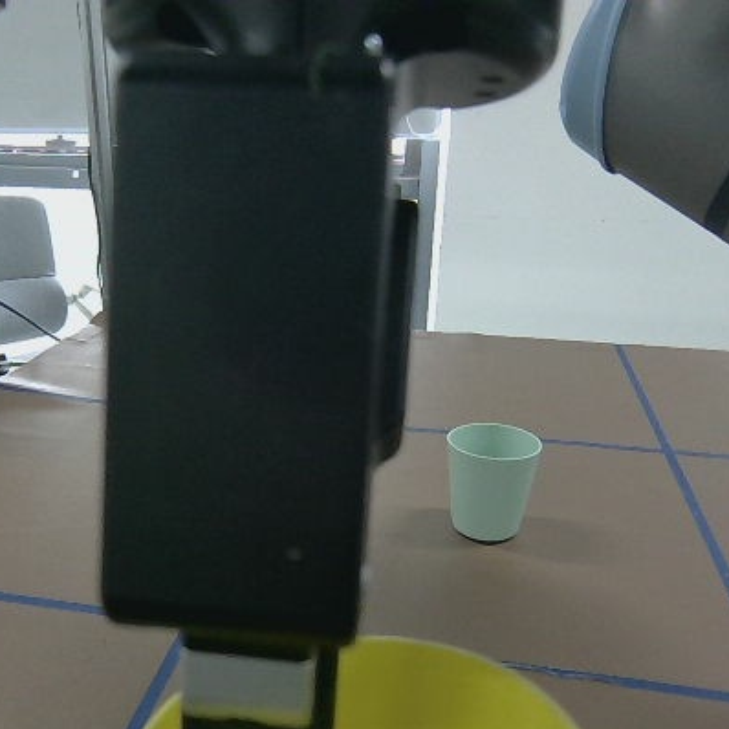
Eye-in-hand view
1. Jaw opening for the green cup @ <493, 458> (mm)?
68
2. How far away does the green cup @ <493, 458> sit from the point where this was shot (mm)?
690
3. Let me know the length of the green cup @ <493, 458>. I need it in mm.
104
